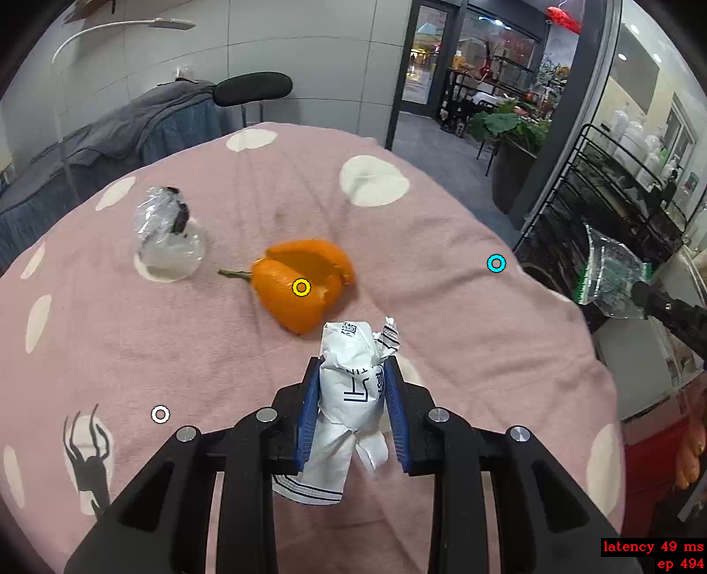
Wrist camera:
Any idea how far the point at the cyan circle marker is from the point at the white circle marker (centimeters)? about 25.9 centimetres
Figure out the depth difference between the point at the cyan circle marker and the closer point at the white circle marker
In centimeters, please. about 7.7 centimetres
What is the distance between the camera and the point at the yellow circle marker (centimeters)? about 17.0 centimetres
